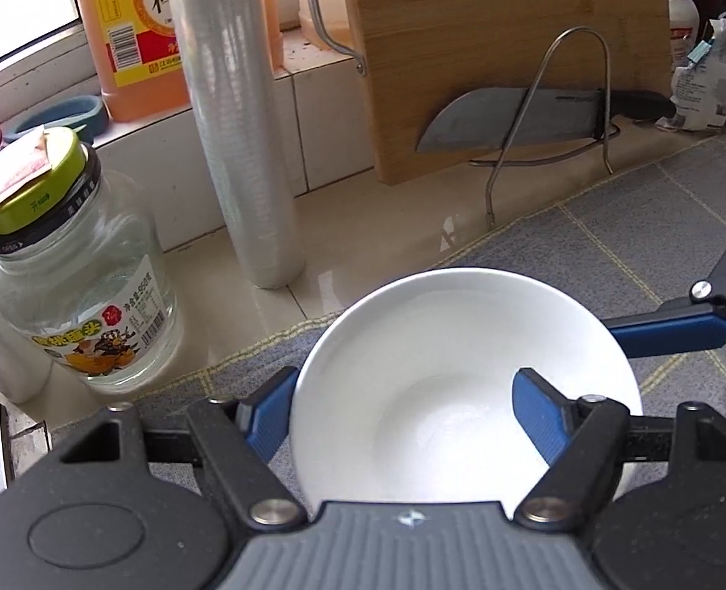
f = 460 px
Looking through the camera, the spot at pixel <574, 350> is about 14.6 centimeters away.
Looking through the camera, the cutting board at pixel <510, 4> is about 26.1 centimeters away.
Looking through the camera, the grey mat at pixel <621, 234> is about 32.7 centimeters away.
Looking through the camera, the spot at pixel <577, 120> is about 32.3 centimeters away.
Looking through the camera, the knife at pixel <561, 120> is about 31.6 centimeters away.
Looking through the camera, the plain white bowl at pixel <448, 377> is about 16.4 centimeters away.
